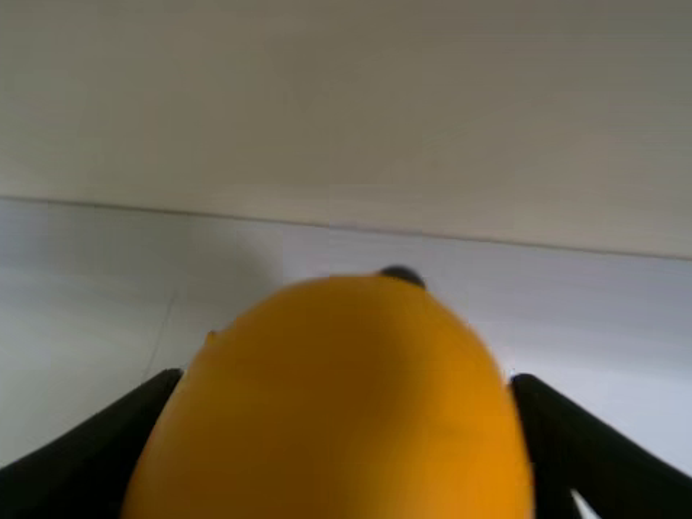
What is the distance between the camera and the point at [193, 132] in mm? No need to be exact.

194

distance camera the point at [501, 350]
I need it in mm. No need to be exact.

196

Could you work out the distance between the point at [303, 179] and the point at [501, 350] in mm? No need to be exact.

111

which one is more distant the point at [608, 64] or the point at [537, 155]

point at [537, 155]

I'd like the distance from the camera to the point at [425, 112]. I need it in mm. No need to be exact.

174

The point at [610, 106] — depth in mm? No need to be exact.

165

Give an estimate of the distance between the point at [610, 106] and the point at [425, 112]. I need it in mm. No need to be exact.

62

